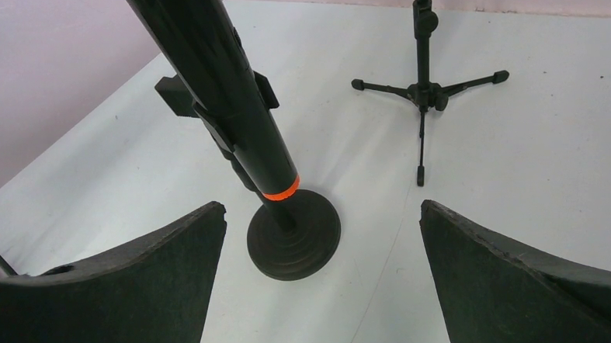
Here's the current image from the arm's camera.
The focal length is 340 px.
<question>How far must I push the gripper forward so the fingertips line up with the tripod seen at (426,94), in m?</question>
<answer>0.254 meters along the approach axis.</answer>
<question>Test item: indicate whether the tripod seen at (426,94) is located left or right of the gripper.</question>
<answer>The tripod seen at (426,94)? right.</answer>
